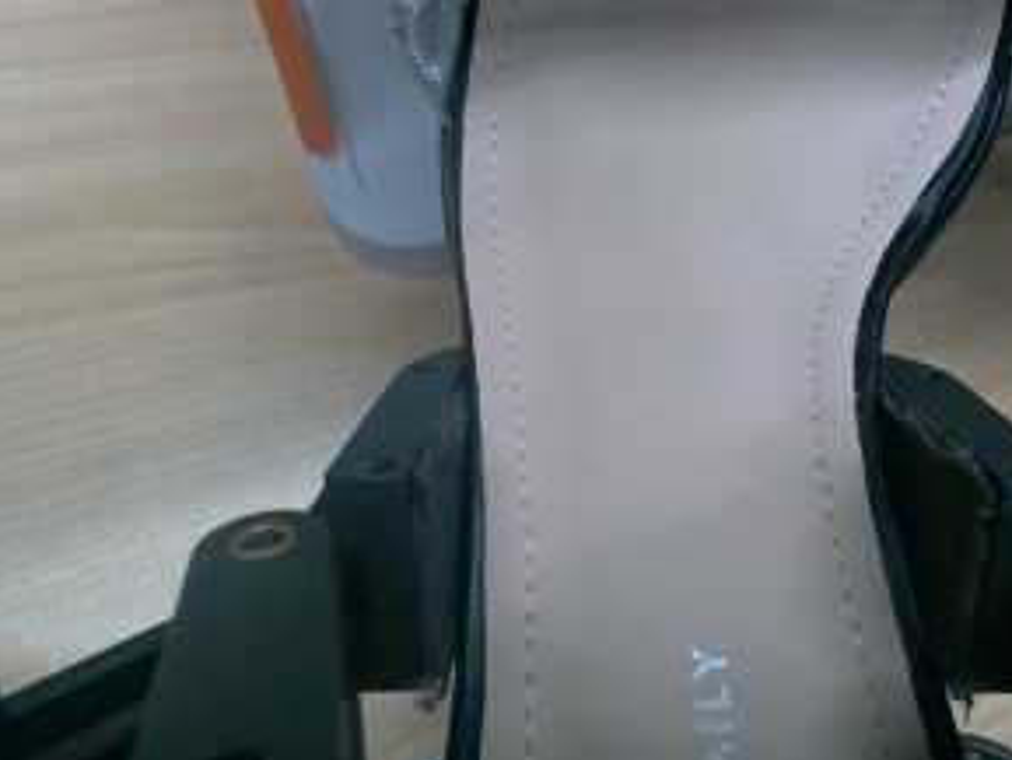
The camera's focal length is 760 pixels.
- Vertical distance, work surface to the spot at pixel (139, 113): 0 centimetres
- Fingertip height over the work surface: 7 centimetres
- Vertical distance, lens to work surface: 17 centimetres
